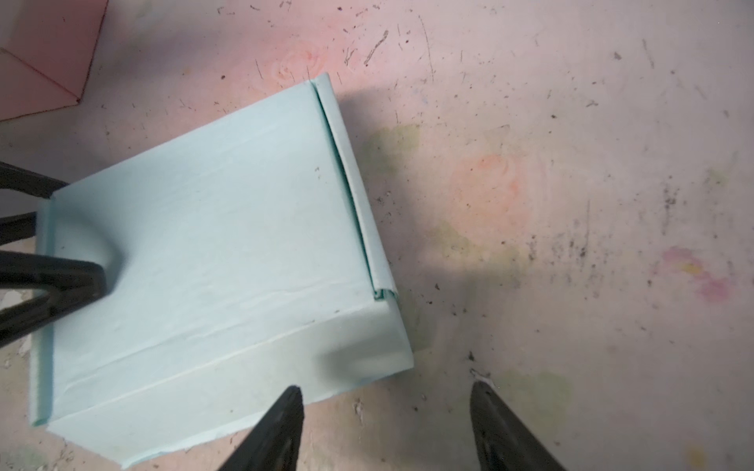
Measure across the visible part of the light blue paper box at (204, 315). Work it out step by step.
Actual size ≈ 13.5 cm
Edges: (144, 152), (245, 427)
Size in pixels = sqrt((245 - 144)^2 + (427 - 152)^2) = 293 px
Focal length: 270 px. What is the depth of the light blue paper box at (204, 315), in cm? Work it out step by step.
Depth = focal length * actual size / size in pixels = 270 * 13.5 / 293 = 12.4 cm
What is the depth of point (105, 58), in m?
0.217
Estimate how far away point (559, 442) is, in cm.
11.3
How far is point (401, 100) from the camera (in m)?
0.164
